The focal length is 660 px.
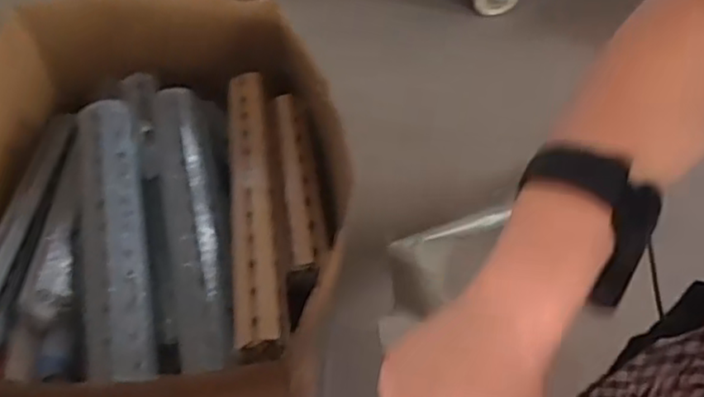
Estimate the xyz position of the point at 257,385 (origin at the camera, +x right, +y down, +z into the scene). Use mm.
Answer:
(-119, 235, 822)

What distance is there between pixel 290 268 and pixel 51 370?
1.358 feet

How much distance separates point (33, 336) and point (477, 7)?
1833 mm

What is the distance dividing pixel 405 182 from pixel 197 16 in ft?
2.981

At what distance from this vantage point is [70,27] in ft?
4.036

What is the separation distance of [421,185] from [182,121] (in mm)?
935

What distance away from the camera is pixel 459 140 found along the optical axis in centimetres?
192.0

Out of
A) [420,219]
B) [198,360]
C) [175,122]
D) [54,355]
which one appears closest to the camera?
[198,360]

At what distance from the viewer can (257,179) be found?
43.33 inches

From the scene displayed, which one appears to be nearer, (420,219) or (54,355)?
(54,355)

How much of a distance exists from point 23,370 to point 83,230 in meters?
0.237

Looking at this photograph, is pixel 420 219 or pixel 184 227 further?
pixel 420 219

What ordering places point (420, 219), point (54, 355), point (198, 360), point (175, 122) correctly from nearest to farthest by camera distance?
1. point (198, 360)
2. point (54, 355)
3. point (175, 122)
4. point (420, 219)

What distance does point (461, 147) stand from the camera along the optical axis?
76.03 inches

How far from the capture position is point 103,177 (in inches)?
44.36

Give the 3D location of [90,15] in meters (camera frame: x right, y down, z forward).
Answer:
(-0.481, -0.337, 1.206)

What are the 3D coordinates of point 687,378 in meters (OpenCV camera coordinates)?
(0.216, 0.116, 0.423)

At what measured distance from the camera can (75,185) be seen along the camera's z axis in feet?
3.740

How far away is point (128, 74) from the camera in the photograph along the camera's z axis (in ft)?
4.440

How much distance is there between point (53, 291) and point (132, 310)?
0.437 ft

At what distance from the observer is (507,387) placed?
1.025ft

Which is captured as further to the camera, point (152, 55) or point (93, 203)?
point (152, 55)

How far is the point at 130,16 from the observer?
1.219 meters
